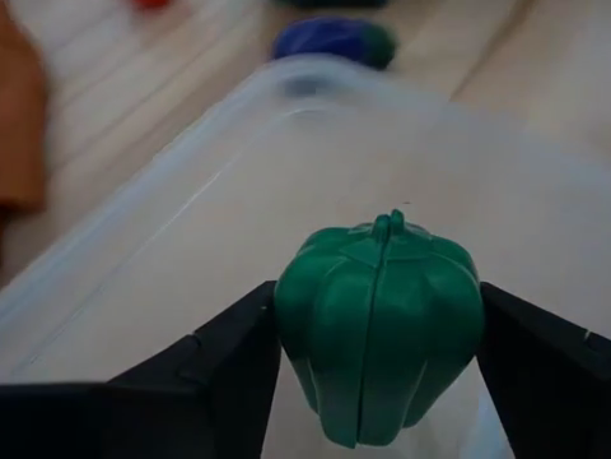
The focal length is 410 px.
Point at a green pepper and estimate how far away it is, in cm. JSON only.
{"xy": [377, 324], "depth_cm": 7.8}
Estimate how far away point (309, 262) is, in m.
0.090
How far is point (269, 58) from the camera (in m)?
0.269
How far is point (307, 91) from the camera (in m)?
0.249
